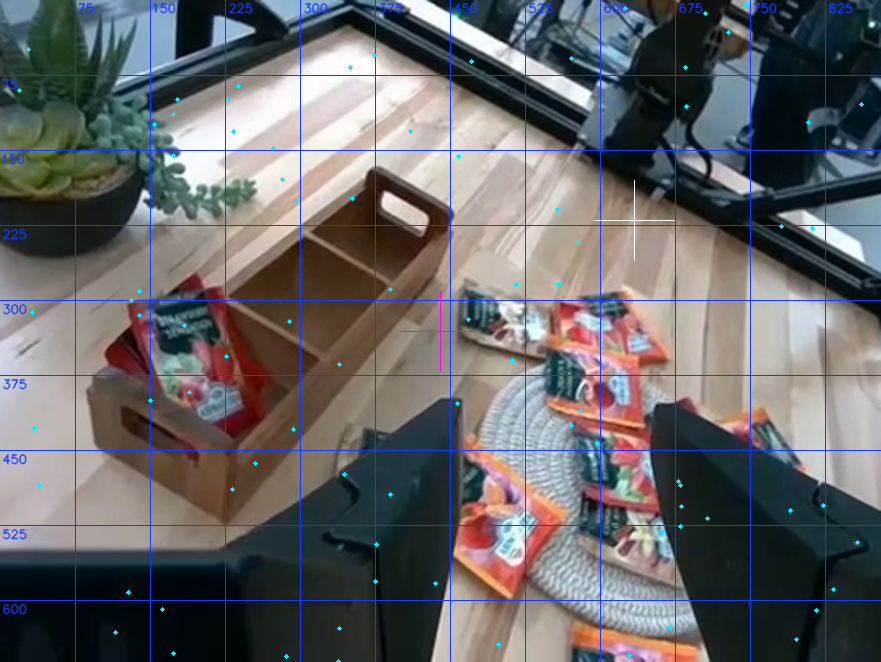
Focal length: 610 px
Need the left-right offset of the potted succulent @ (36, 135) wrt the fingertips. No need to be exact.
Left: 26cm.
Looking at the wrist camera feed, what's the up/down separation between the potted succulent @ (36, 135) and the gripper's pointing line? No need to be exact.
Up: 4cm.
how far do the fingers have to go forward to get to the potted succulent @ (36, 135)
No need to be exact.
24cm.
